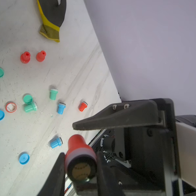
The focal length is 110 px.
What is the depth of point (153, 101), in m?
0.109
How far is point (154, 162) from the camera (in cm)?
11.3
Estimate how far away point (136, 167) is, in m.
0.135
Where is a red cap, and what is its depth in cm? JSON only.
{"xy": [11, 106], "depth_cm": 30.3}
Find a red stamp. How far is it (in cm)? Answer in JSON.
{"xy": [80, 159], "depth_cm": 8.2}
